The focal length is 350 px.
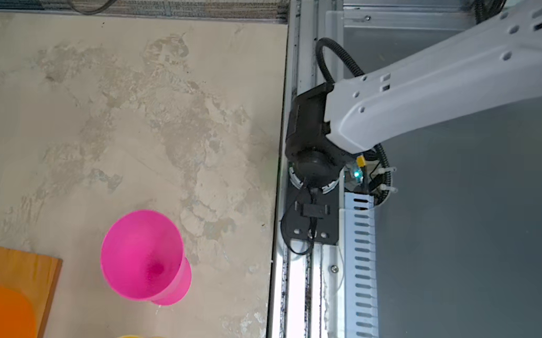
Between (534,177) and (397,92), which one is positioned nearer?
(397,92)

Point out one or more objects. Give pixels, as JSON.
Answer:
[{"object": "pink wine glass", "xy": [142, 255]}]

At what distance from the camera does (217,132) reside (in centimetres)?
56.6

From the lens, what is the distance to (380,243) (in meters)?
0.534

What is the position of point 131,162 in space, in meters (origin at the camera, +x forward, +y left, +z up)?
(0.528, 0.222, 0.010)

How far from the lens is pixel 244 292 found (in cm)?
48.3

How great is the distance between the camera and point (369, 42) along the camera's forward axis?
66.4 cm

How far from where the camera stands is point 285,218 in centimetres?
51.6

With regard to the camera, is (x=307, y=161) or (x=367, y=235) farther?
(x=367, y=235)

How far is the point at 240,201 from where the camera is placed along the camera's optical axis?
530 millimetres

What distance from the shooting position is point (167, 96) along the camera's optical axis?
1.899ft

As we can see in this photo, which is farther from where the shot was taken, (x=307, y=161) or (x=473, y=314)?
(x=473, y=314)

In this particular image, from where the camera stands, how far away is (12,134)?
51.7cm

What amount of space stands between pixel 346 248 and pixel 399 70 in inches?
9.59

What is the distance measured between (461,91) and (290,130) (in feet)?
0.549

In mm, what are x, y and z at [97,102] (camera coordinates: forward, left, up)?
(559, 300, 110)

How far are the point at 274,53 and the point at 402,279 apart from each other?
0.375 metres

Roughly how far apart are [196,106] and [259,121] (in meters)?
0.105
